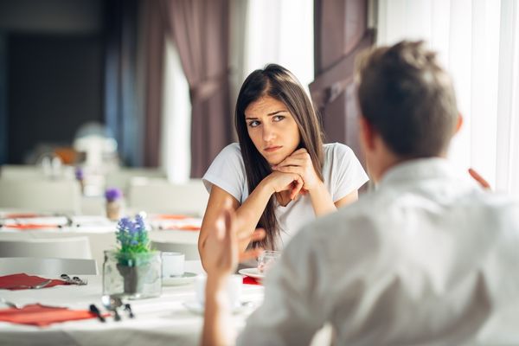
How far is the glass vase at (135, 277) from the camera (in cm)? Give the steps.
Endpoints: (102, 274), (161, 274)
Real size ≈ 14.1 cm
Apparent size = 161 - 102 = 59 px
Focal length ≈ 800 px
Depth = focal length · real size / apparent size = 800 · 14.1 / 59 = 191.2 cm
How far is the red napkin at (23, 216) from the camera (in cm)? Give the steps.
Endpoints: (0, 215), (41, 214)
Real size ≈ 21.7 cm
Apparent size = √((41 - 0)² + (215 - 214)²) = 41 px
Depth = focal length · real size / apparent size = 800 · 21.7 / 41 = 423.4 cm
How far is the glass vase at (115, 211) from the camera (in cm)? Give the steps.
Endpoints: (114, 200), (114, 221)
Real size ≈ 10.6 cm
Apparent size = 221 - 200 = 21 px
Depth = focal length · real size / apparent size = 800 · 10.6 / 21 = 403.8 cm
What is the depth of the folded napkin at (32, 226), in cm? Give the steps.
Endpoints: (2, 226), (61, 226)
Real size ≈ 27.7 cm
Apparent size = 61 - 2 = 59 px
Depth = focal length · real size / apparent size = 800 · 27.7 / 59 = 375.6 cm
